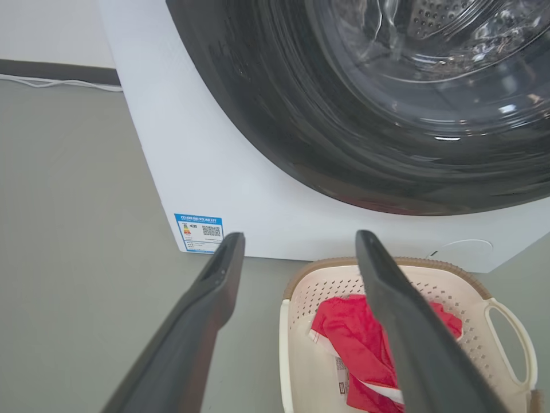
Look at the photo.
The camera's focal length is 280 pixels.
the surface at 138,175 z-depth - 64.7 cm
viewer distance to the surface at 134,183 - 63.4 cm
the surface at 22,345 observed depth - 42.9 cm
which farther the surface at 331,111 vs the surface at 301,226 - the surface at 301,226
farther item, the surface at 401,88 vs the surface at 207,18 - the surface at 401,88
